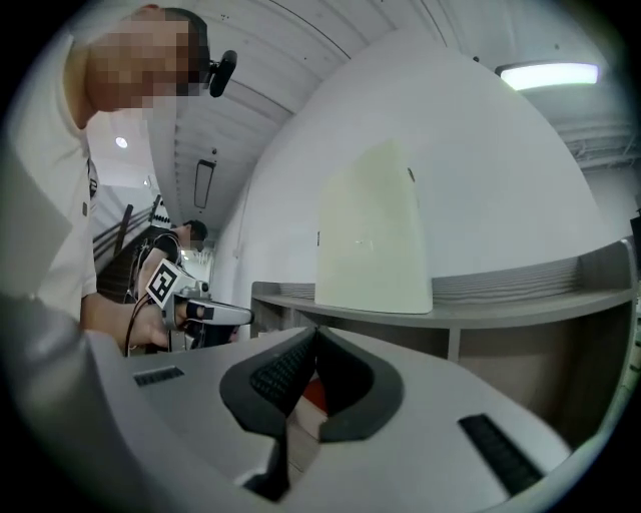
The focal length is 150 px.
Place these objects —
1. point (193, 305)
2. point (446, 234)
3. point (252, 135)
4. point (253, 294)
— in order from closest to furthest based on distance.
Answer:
point (193, 305)
point (446, 234)
point (253, 294)
point (252, 135)

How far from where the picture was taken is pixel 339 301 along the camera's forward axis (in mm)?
285

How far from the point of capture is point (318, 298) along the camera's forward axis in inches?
13.13

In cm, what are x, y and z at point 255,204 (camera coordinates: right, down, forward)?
(-57.6, -46.8, 122.9)

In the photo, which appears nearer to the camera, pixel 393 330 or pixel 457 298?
pixel 457 298

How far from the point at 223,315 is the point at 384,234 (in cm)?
27.3

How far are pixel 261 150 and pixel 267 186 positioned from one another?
44.83 inches

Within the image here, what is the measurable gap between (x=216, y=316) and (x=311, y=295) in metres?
0.305

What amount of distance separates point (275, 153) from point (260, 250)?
90.4cm

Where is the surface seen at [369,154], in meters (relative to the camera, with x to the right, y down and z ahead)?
(0.101, -0.219, 0.277)

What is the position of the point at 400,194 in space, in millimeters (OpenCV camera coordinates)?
(128, -103, 219)

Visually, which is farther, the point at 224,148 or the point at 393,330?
the point at 224,148

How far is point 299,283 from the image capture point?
532mm

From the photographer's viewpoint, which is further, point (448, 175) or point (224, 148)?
point (224, 148)

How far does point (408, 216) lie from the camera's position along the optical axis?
0.205 metres

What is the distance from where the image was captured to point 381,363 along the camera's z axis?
6.3cm

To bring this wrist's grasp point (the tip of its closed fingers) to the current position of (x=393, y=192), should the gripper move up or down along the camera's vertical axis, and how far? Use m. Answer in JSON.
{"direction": "up", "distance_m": 0.163}

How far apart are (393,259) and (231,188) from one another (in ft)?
9.850

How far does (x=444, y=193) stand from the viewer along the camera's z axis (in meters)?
0.239

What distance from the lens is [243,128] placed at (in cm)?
135.4

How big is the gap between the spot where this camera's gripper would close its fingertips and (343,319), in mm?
298

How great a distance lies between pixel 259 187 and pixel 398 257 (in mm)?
1409

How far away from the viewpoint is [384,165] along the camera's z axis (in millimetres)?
248

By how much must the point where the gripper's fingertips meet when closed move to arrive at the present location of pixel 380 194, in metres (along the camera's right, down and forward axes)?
(0.111, -0.165, 0.141)

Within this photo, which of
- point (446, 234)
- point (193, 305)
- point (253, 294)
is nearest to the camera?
point (193, 305)

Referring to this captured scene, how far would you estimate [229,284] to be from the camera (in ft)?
4.877

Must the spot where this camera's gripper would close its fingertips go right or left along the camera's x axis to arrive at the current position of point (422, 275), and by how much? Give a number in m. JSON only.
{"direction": "right", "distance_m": 0.141}
